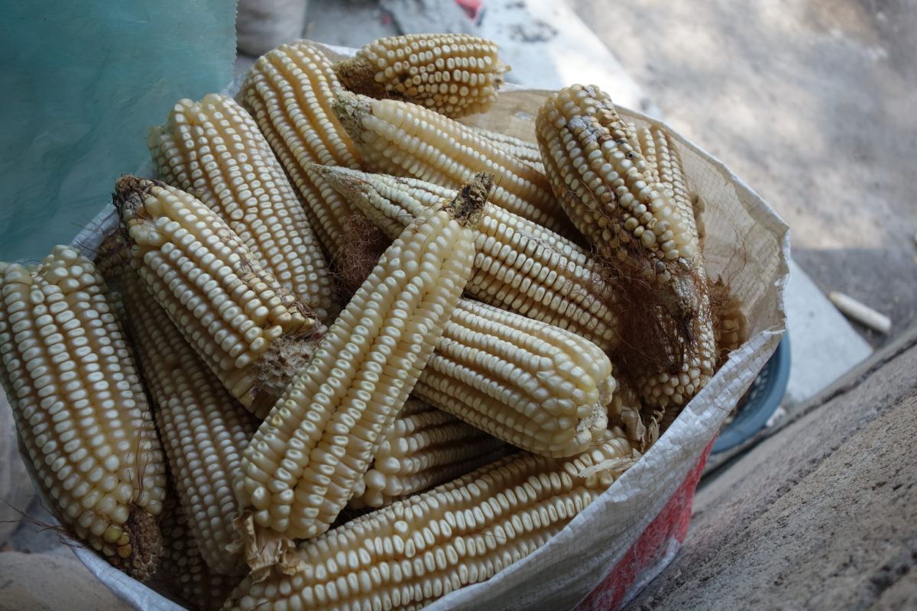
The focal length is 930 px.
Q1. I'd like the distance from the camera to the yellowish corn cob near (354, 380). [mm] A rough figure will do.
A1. 372

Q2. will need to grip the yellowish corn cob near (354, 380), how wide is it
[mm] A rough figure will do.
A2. 39

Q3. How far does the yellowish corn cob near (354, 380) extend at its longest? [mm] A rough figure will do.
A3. 180

